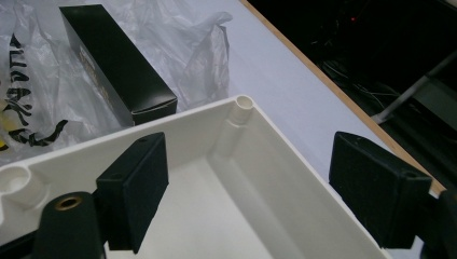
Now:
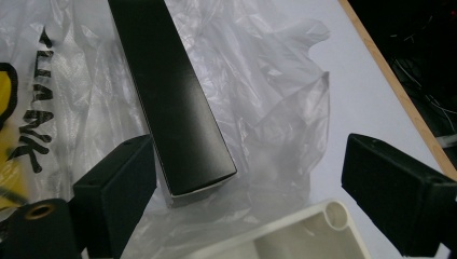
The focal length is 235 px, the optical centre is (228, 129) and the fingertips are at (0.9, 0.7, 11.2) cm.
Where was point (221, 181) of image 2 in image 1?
[166, 104]
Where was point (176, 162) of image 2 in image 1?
[131, 95]
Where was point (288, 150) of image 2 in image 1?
[207, 75]
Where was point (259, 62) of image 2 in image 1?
[186, 42]
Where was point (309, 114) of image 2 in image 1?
[214, 46]
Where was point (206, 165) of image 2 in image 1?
[154, 95]
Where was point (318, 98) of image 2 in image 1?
[217, 36]
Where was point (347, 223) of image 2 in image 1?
[253, 105]
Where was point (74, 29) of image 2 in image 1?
[39, 29]
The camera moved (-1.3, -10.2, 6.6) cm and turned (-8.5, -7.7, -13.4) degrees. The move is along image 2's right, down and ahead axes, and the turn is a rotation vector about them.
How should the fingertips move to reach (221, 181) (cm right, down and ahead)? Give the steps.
Match in image 1: (166, 104)
Lens distortion: small
With the camera's turn undone = (166, 104) rotated by (8.5, 7.7, 13.4) degrees = (209, 59)
Shift in y = 59 - 181 = -122 px
Pixels from centre = 59 - 129 = -70 px
Depth = (focal length * move down - pixels from centre * move ahead) / shift = (235 * (-10.2) - (-70) * 6.6) / (-122) = (-2397 - (-462)) / (-122) = -1935 / (-122) = 15.9 cm
Right of the camera = (x - centre x) * depth / focal length = (221 - 228) * 15.9 / 235 = -0.5 cm
Down from the camera = (y - centre y) * depth / focal length = (181 - 129) * 15.9 / 235 = 3.5 cm
From the fingertips = (right, down, depth) - fingertips = (-0.5, 3.5, 15.9) - (0.9, 0.7, 11.2) = (-1.4, 2.8, 4.7) cm
Between the fingers? no
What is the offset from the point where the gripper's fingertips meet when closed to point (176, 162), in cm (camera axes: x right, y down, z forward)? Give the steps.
Match in image 1: (131, 95)
Lens distortion: small
With the camera's turn undone = (131, 95) rotated by (8.5, 7.7, 13.4) degrees = (177, 43)
Shift in y = 43 - 162 = -119 px
Pixels from centre = 43 - 129 = -86 px
Depth = (focal length * move down - pixels from centre * move ahead) / shift = (235 * (-10.2) - (-86) * 6.6) / (-119) = (-2397 - (-567.6)) / (-119) = -1829.4 / (-119) = 15.4 cm
Right of the camera = (x - centre x) * depth / focal length = (176 - 228) * 15.4 / 235 = -3.4 cm
Down from the camera = (y - centre y) * depth / focal length = (162 - 129) * 15.4 / 235 = 2.2 cm
From the fingertips = (right, down, depth) - fingertips = (-3.4, 2.2, 15.4) - (0.9, 0.7, 11.2) = (-4.3, 1.5, 4.2) cm
Between the fingers? no
